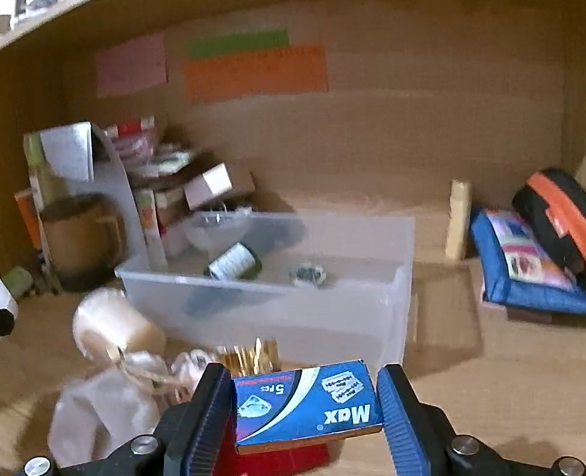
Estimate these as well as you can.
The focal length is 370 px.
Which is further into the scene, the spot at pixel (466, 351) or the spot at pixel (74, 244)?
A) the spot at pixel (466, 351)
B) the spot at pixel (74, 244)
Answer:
B)
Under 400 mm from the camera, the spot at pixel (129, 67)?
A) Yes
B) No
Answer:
B)
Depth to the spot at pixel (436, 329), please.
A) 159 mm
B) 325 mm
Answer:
B)
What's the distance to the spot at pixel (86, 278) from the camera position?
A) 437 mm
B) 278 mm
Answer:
A)
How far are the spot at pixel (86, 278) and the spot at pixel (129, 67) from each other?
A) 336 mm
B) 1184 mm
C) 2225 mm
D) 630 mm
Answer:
A)
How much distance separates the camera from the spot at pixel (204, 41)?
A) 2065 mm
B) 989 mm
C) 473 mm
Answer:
C)
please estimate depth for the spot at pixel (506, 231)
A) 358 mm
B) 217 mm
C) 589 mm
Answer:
A)
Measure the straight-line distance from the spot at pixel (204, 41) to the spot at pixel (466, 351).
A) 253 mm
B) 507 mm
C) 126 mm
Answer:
B)
